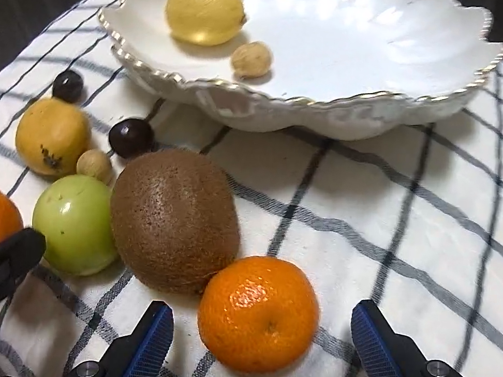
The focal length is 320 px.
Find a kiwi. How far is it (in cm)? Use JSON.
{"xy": [174, 222], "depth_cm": 11.7}
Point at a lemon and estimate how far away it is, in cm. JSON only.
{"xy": [203, 10], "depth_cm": 18.6}
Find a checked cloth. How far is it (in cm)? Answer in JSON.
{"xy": [450, 222], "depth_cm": 16.6}
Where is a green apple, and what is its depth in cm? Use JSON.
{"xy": [71, 213], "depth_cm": 12.0}
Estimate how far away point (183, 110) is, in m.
0.20
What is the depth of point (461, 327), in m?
0.14
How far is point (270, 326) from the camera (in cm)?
10.8
